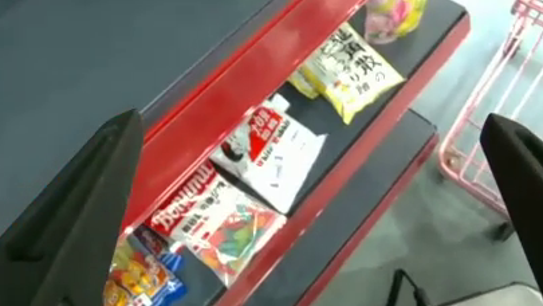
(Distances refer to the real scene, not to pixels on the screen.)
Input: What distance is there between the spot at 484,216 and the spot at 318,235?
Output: roughly 463mm
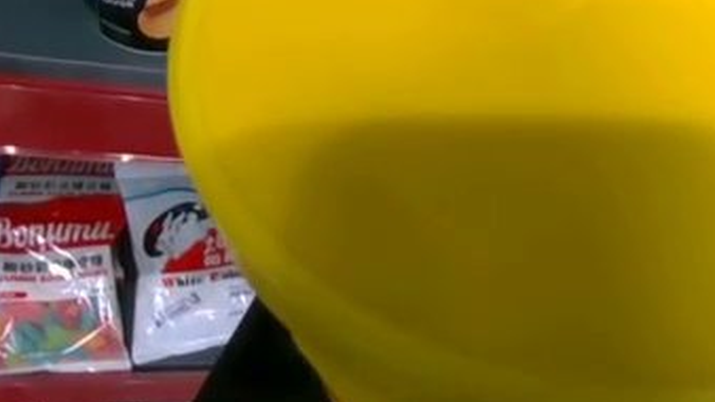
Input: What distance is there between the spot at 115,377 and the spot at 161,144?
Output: roughly 401mm
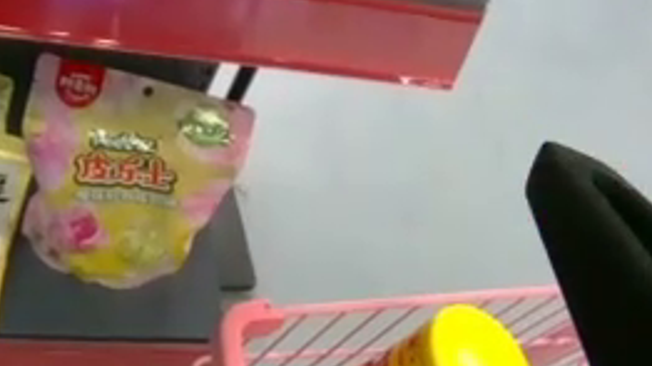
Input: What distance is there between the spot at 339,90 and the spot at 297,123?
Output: roughly 151mm
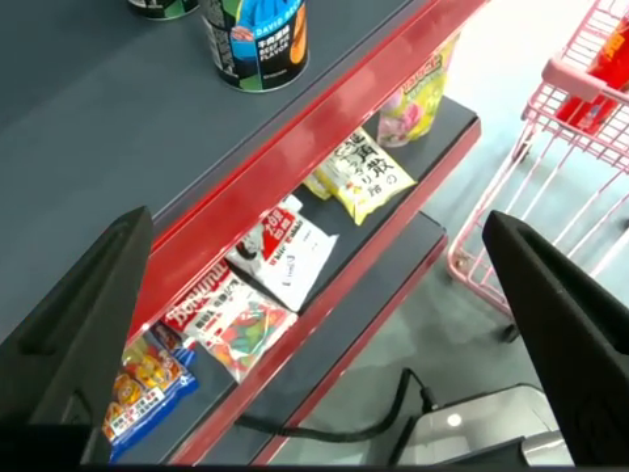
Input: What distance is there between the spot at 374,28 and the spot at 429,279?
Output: roughly 965mm
